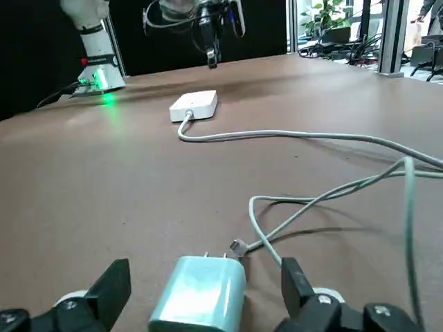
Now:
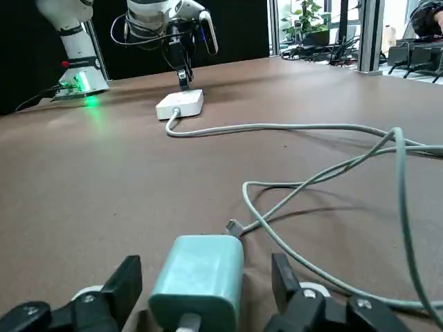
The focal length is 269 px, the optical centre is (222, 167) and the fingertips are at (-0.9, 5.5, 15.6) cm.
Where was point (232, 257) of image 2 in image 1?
[232, 283]
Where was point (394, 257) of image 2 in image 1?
[401, 288]
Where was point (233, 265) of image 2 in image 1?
[233, 292]
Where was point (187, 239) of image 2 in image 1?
[189, 261]
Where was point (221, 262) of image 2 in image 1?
[221, 288]
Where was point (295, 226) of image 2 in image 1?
[301, 245]
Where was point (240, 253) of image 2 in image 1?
[241, 278]
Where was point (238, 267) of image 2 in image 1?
[238, 294]
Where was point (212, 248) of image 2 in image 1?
[212, 272]
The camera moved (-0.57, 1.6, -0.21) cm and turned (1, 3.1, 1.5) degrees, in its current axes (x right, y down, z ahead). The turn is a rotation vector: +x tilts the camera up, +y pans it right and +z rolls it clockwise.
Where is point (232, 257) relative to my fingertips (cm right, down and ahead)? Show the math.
Match in image 1: (232, 283)
Lens distortion: small
With the camera's turn undone = (232, 283) rotated by (-1, -3.1, -1.5) degrees = (221, 288)
Disparity in y = 288 - 257 = 31 px
Pixels from centre = 288 - 167 = 121 px
Depth = (focal length * move down - pixels from centre * move ahead) / disparity = (269 * 1.6 - 121 * (-0.21)) / 31 = (430.4 - (-25.41)) / 31 = 455.81 / 31 = 14.7 cm
Right of the camera = (x - centre x) * depth / focal length = (232 - 222) * 14.7 / 269 = 0.5 cm
Down from the camera = (y - centre y) * depth / focal length = (257 - 167) * 14.7 / 269 = 4.9 cm
From the fingertips = (right, down, depth) - fingertips = (0.5, 4.9, 14.7) - (-0.9, 5.5, 15.6) = (1.4, -0.6, -0.9) cm
Between the fingers? yes
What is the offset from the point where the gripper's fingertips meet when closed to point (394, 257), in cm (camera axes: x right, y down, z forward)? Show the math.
Match in image 1: (401, 288)
Lens distortion: small
With the camera's turn undone = (401, 288) rotated by (-1, -3.1, -1.5) degrees = (385, 285)
Disparity in y = 285 - 257 = 28 px
Pixels from centre = 285 - 167 = 118 px
Depth = (focal length * move down - pixels from centre * move ahead) / disparity = (269 * 1.6 - 118 * (-0.21)) / 28 = (430.4 - (-24.78)) / 28 = 455.18 / 28 = 16.3 cm
Right of the camera: about 10.6 cm
Down from the camera: about 5.5 cm
From the fingertips = (right, down, depth) - fingertips = (10.6, 5.5, 16.3) - (-0.9, 5.5, 15.6) = (11.5, 0.0, 0.7) cm
Between the fingers? no
